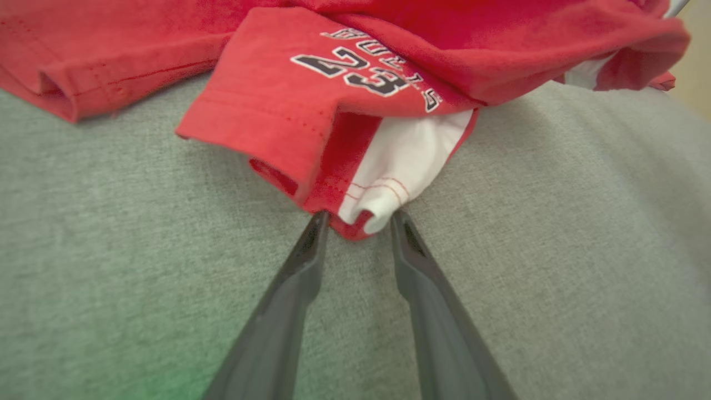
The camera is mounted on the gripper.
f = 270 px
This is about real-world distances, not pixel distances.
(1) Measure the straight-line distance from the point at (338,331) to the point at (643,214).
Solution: I get 203 mm.
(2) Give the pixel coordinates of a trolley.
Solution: I can't spot any trolley.
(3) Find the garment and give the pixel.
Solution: (266,117)
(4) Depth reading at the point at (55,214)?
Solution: Close to 80 mm.
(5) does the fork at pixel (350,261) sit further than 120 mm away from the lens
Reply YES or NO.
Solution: I can't answer that: there isn't a fork in the photo.
